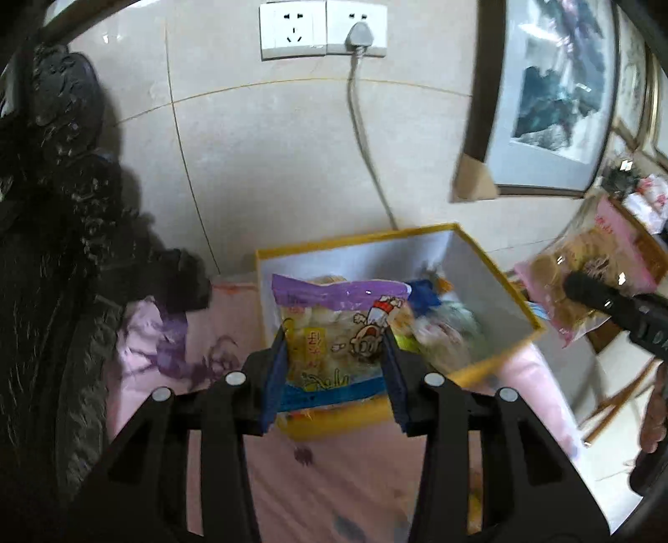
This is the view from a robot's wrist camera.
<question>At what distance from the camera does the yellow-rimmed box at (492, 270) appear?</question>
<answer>32.5cm</answer>
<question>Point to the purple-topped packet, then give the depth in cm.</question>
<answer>(338, 329), 10.2cm</answer>
